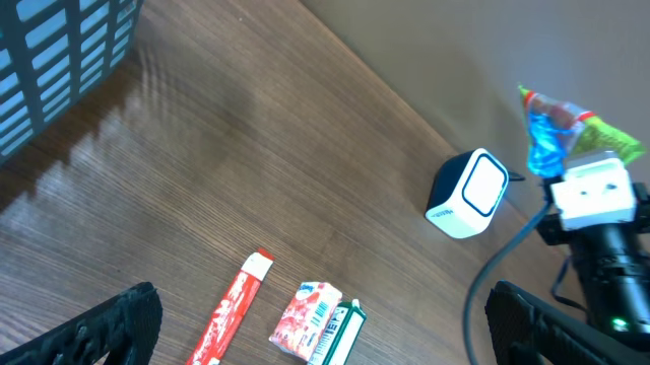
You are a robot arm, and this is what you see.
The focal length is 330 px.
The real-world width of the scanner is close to 10.2 cm.
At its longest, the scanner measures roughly 14.4 cm.
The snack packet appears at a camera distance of 34.9 cm.
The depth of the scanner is 49.1 cm.
